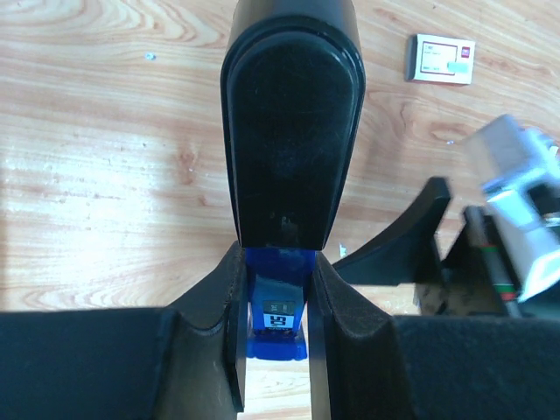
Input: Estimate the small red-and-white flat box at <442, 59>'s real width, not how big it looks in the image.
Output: 40 millimeters
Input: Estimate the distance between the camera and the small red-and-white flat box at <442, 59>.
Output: 313 millimeters
